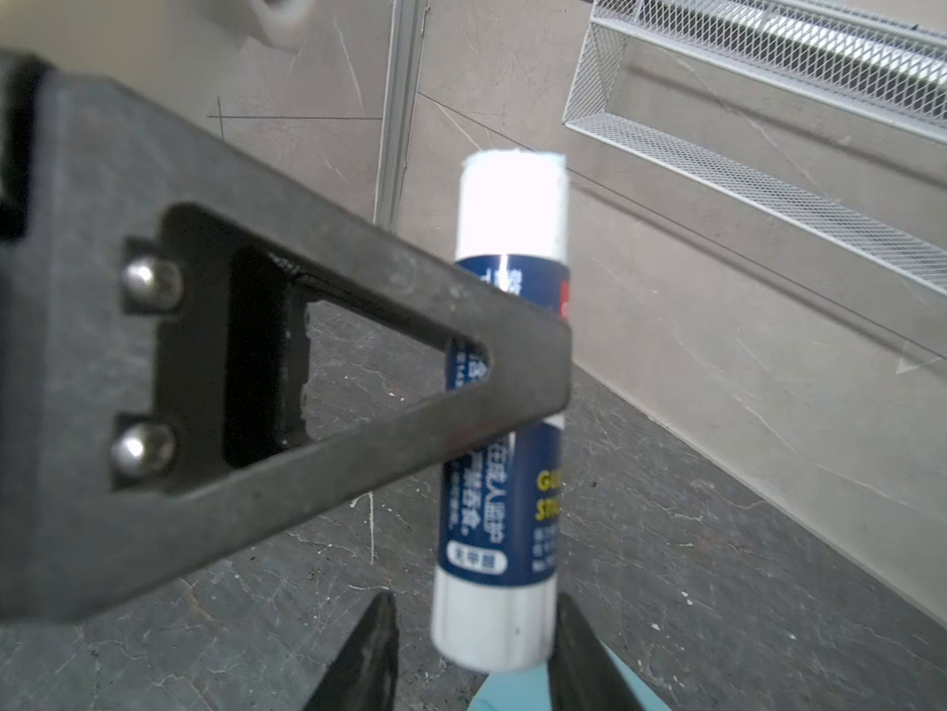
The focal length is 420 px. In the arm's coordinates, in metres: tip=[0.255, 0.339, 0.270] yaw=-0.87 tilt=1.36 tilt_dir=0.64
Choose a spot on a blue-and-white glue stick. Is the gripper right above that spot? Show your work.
Blue-and-white glue stick: pixel (497, 538)
Spot straight below the gripper: (469, 610)
Offset right in the picture ≈ -0.002 m
Offset up in the picture ≈ 0.001 m
Picture right, in the arm's axes = (cos(yaw), sin(yaw)) = (cos(-0.87), sin(-0.87)) = (0.645, -0.764)
Picture up, in the arm's axes = (-sin(yaw), cos(yaw)) = (0.764, 0.645)
Move = offset right * picture right + offset up * picture up = -0.002 * (0.645, -0.764) + 0.001 * (0.764, 0.645) = (-0.001, 0.002) m
Target = tip + move = (0.255, 0.339) + (-0.001, 0.002) = (0.254, 0.341) m
Length of the move = sqrt((-0.001)^2 + 0.002^2) = 0.002 m
Lined up (within 0.02 m)? 0.002 < 0.02, so yes
